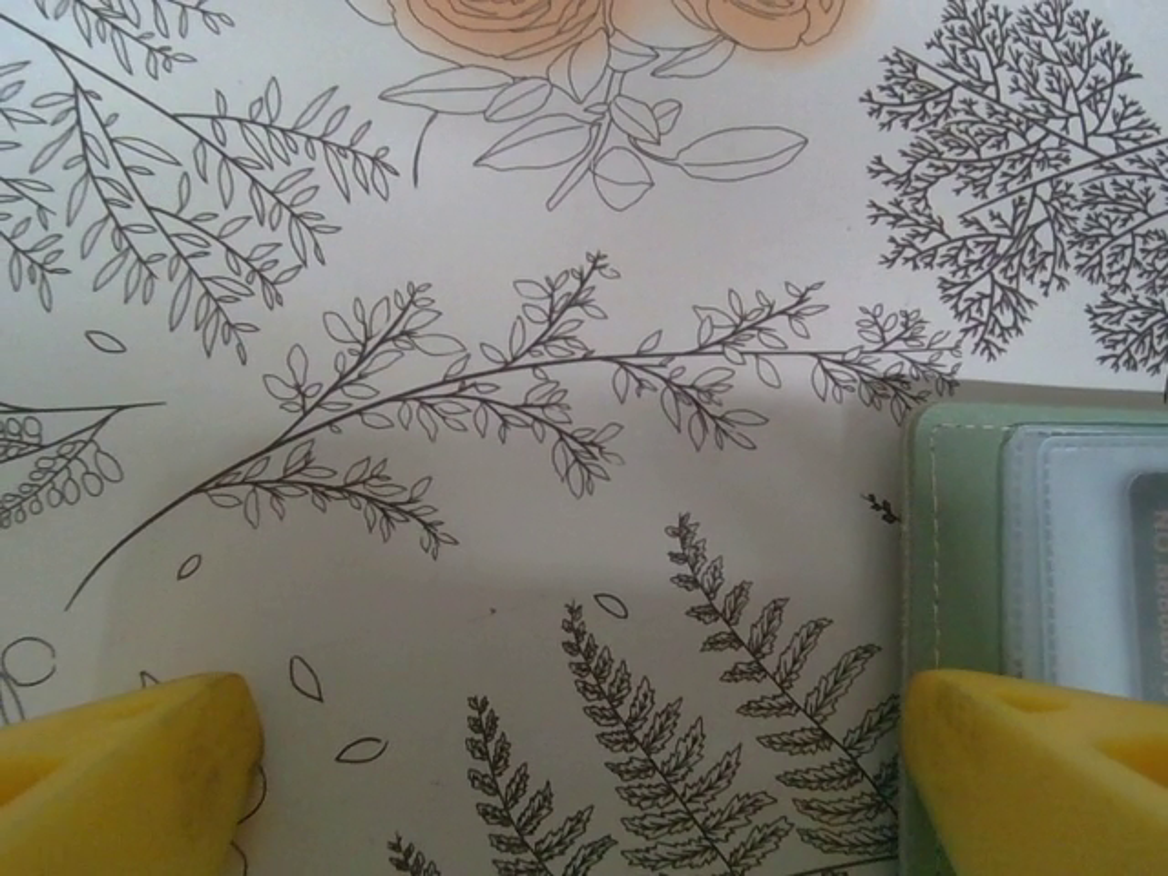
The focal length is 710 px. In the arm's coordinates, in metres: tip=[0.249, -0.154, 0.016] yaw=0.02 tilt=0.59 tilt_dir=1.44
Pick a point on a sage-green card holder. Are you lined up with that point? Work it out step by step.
Sage-green card holder: pixel (1032, 502)
Going straight down, the gripper lands at: (600, 691)
Gap right in the picture ≈ 0.057 m
Gap up in the picture ≈ 0.025 m
Picture right, in the arm's axes = (cos(yaw), sin(yaw)) = (cos(0.02), sin(0.02)) = (1.000, 0.020)
Picture up, in the arm's axes = (-sin(yaw), cos(yaw)) = (-0.020, 1.000)
Move = gap right · picture right + gap up · picture up = 0.057 · (1.000, 0.020) + 0.025 · (-0.020, 1.000) = (0.057, 0.026) m
New position = tip + move = (0.249, -0.154) + (0.057, 0.026) = (0.306, -0.128) m
Distance to move = √(0.057² + 0.026²) = 0.063 m
Lined up (within 0.02 m)? 0.063 ≥ 0.02, so no
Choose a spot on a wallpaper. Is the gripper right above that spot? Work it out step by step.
Wallpaper: pixel (471, 354)
Going straight down, the gripper lands at: (600, 691)
Gap right in the picture ≈ -0.018 m
Gap up in the picture ≈ 0.047 m
Picture right, in the arm's axes = (cos(yaw), sin(yaw)) = (cos(0.02), sin(0.02)) = (1.000, 0.020)
Picture up, in the arm's axes = (-sin(yaw), cos(yaw)) = (-0.020, 1.000)
Move = gap right · picture right + gap up · picture up = -0.018 · (1.000, 0.020) + 0.047 · (-0.020, 1.000) = (-0.019, 0.047) m
New position = tip + move = (0.249, -0.154) + (-0.019, 0.047) = (0.230, -0.107) m
Distance to move = √((-0.019)² + 0.047²) = 0.051 m
Lined up (within 0.02 m)? 0.051 ≥ 0.02, so no
